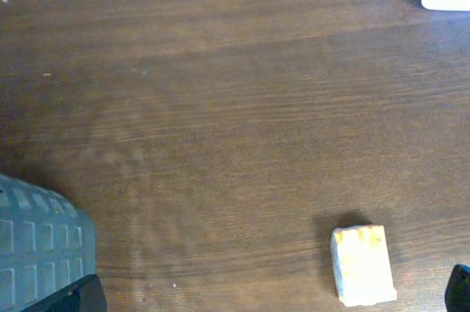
In image terms, is the grey perforated basket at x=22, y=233 left of the end effector? Yes or no?
=> Yes.
Tool tip moves 54 mm along its heading. Still short of the grey perforated basket afterwards? Yes or no?
=> Yes.
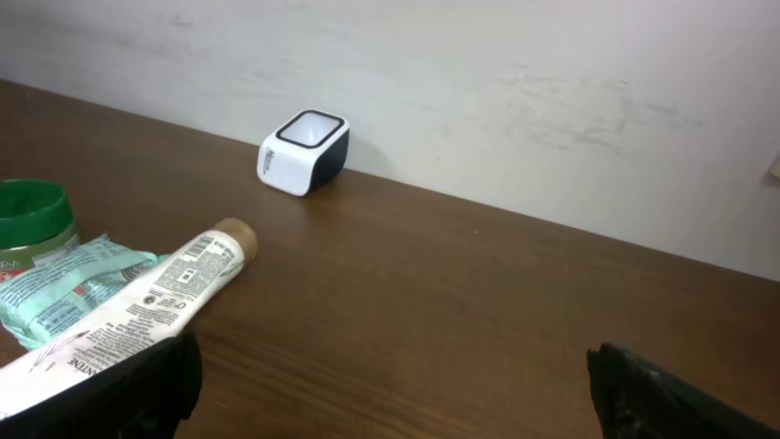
In image terms, is the white tube left of the end effector? Yes or no?
=> Yes.
Tool tip moves 370 mm along its heading. Still short of the green packet afterwards? Yes or no?
=> No.
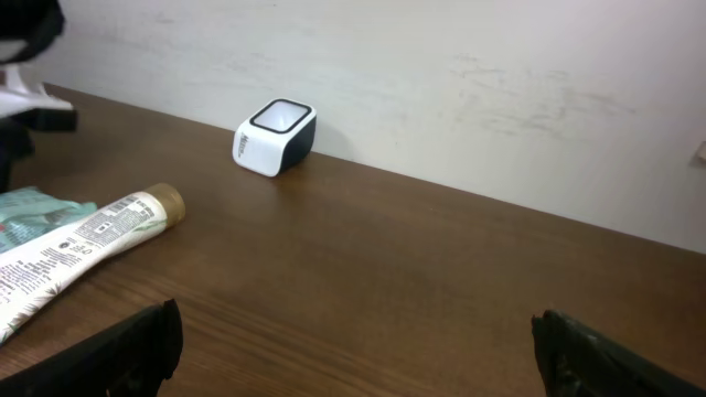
In image terms, is the white tube left of the end effector? Yes or no?
=> Yes.
Tool tip moves 300 mm along its heading. Still short of the white tube afterwards? Yes or no?
=> No.
